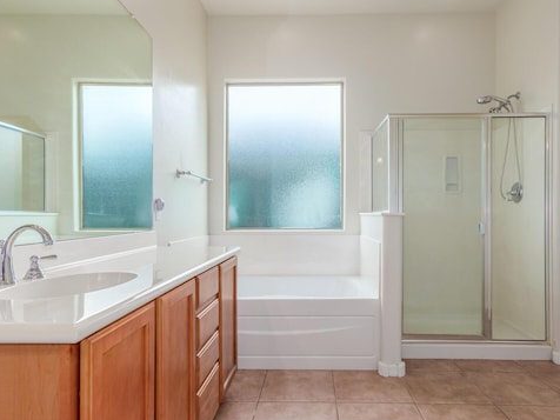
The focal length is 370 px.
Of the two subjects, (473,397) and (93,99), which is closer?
(93,99)

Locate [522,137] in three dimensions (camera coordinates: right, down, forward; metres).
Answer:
(1.85, -0.55, 2.73)

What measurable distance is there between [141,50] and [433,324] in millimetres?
2734

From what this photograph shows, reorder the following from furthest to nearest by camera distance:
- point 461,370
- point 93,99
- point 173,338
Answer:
point 461,370
point 93,99
point 173,338

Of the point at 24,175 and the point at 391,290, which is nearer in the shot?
the point at 24,175

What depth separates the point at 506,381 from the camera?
7.41 ft

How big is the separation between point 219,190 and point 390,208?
1.60m

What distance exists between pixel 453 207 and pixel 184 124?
2.16 m

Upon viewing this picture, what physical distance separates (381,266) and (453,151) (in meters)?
1.15

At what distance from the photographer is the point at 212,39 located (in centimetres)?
347

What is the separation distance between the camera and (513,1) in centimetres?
304

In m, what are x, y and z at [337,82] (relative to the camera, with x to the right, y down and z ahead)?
(0.55, -1.20, 3.50)

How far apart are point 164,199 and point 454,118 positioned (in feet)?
7.20

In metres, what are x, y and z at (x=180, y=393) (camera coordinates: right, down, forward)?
(-0.34, 0.63, 1.27)

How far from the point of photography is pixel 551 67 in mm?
2621

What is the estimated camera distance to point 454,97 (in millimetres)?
3328

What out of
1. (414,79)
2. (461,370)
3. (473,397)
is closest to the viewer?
(473,397)

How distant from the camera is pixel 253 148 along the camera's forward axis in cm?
359

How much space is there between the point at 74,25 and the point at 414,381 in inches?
102

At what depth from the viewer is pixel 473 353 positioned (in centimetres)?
264

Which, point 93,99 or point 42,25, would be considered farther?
point 93,99

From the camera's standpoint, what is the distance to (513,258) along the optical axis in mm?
2784

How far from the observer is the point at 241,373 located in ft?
8.01
